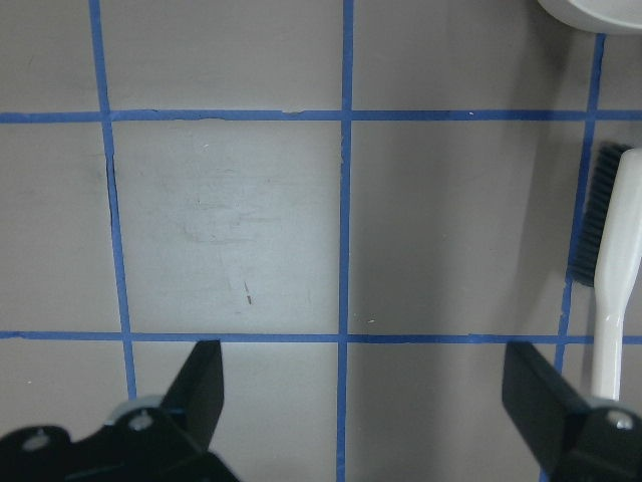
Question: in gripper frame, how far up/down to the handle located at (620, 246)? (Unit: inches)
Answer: Down 1.0 in

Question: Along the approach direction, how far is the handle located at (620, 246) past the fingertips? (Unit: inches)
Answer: 11.0 in

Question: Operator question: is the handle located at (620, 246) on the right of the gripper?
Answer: Yes

